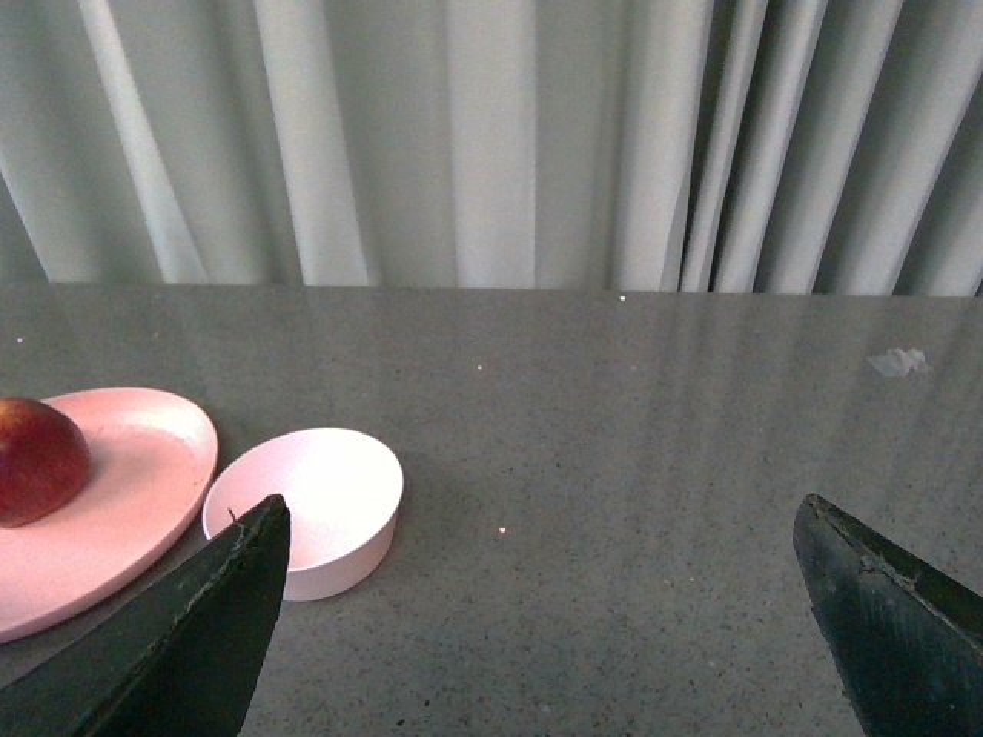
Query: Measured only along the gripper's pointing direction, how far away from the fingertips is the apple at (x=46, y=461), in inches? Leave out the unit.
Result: 9.6
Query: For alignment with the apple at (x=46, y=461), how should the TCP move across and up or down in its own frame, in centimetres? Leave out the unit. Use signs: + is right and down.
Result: [-30.6, 18.2]
